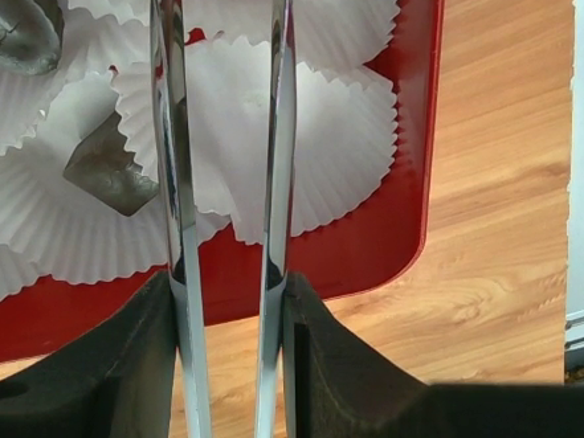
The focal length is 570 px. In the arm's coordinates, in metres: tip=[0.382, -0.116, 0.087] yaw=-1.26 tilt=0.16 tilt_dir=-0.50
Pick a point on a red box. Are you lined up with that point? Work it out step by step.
Red box: at (359, 252)
Spot straight below the gripper: (221, 189)
Error right in the image ≈ 0.041 m
Error up in the image ≈ -0.013 m
Image right, in the arm's axes = (cos(yaw), sin(yaw)) = (cos(-1.26), sin(-1.26)) = (0.306, -0.952)
Image up, in the arm's axes = (-sin(yaw), cos(yaw)) = (0.952, 0.306)
Move = error right · image right + error up · image up = 0.041 · (0.306, -0.952) + (-0.013) · (0.952, 0.306) = (0.000, -0.043) m
New position = tip + move = (0.382, -0.116) + (0.000, -0.043) = (0.382, -0.159) m
Length of the move = √(0.000² + (-0.043)²) = 0.043 m
Lined up (within 0.02 m)? 0.043 ≥ 0.02, so no
